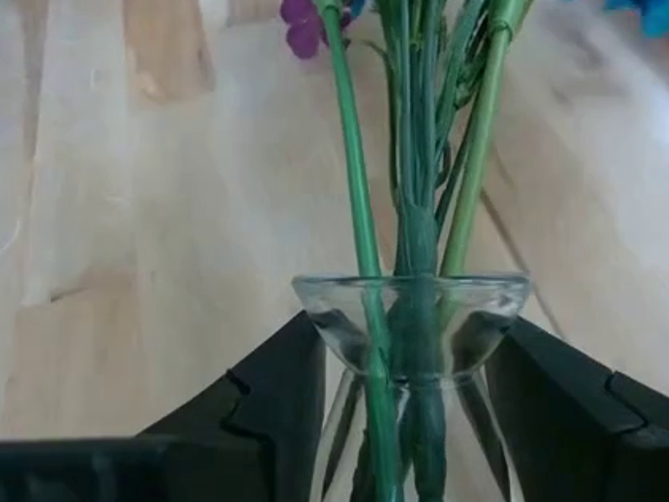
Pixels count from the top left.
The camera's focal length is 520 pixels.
1. Of the two, pixel (13, 493) and pixel (251, 391), which is closest to the camera?
Pixel (13, 493).
2. Tell me how much more distant pixel (116, 291) is than pixel (440, 421).
10.1 centimeters.
3. pixel (23, 193) vs pixel (479, 59), which is further away
Pixel (23, 193).
4. how far apart pixel (603, 164) and pixel (479, 59)
10.8 centimeters.
5. Range to pixel (603, 164)?
19.7 centimeters.
6. Measure how far pixel (251, 391) and pixel (23, 193) are from each other.
20.7 centimeters.
